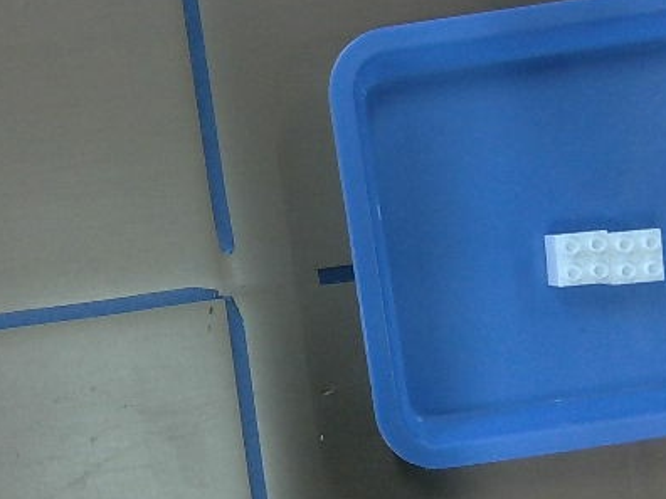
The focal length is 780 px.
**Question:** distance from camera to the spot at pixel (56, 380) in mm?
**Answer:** 487 mm

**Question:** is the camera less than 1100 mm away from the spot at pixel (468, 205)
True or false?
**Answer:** true

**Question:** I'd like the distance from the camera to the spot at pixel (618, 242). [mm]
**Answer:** 487 mm

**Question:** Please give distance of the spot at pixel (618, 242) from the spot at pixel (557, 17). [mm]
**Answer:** 139 mm

